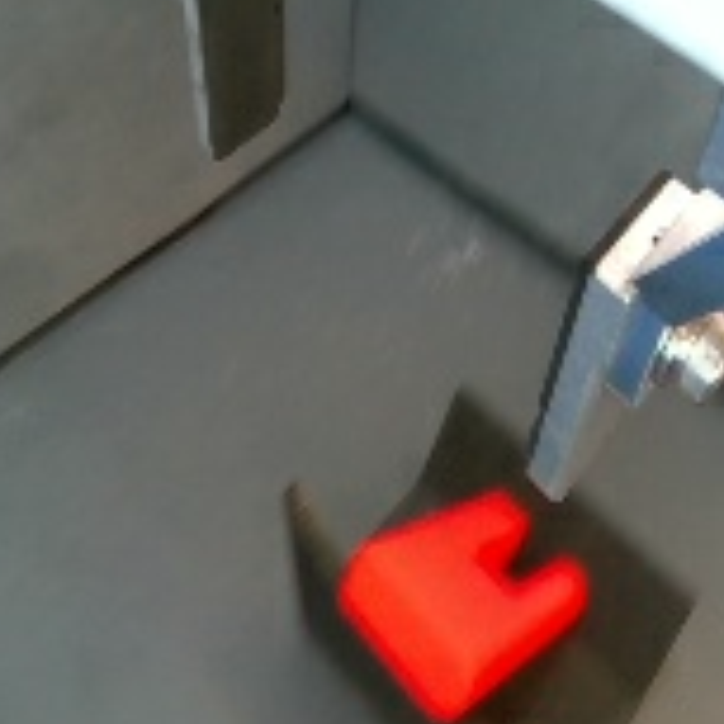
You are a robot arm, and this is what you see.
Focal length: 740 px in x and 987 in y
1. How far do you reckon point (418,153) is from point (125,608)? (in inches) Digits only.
11.3
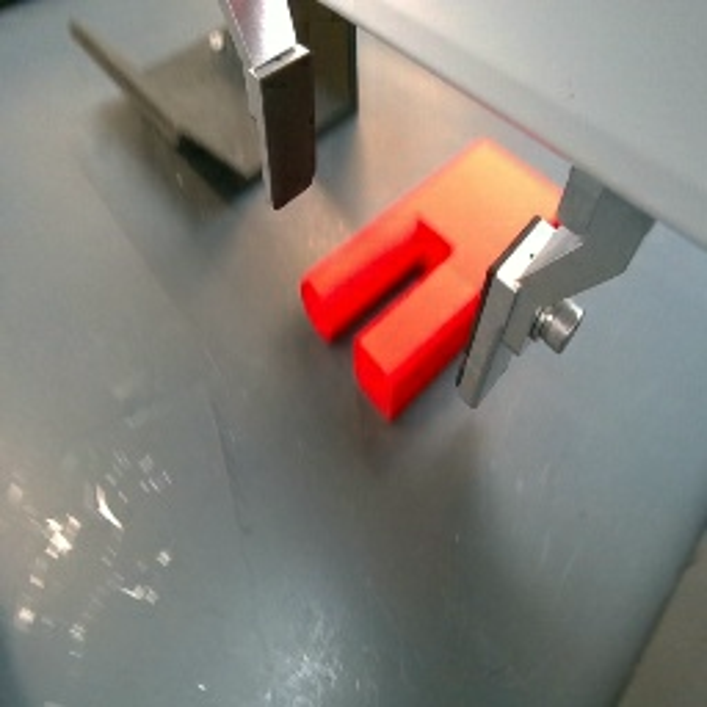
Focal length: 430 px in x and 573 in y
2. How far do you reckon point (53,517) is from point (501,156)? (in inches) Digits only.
8.0
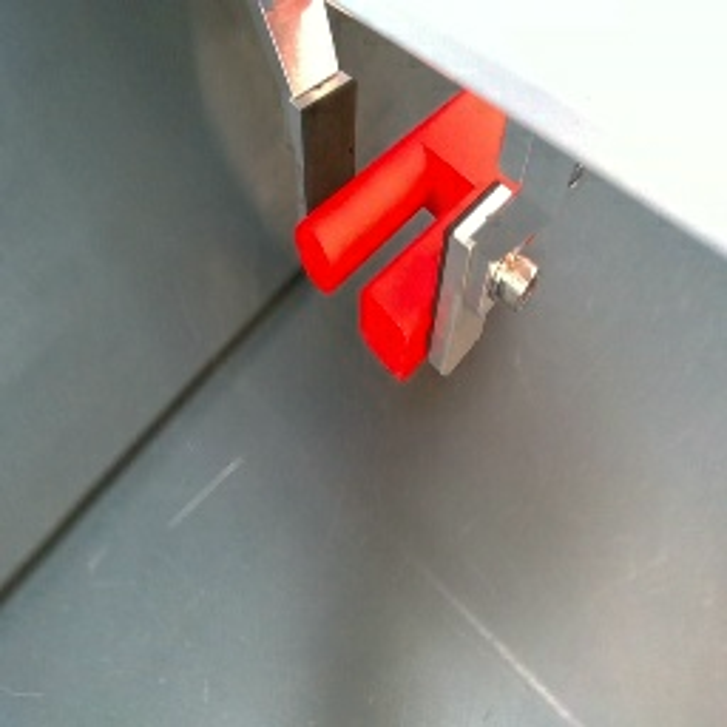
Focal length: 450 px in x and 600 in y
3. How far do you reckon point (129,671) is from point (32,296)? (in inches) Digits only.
3.6
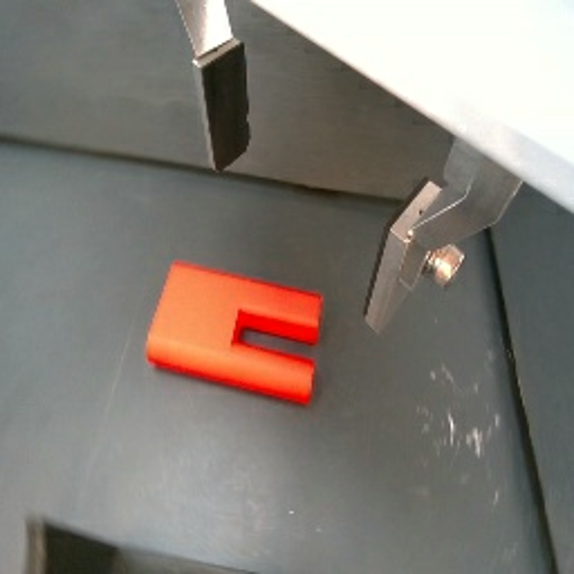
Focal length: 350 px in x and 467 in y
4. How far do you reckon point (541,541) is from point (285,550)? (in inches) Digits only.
5.4
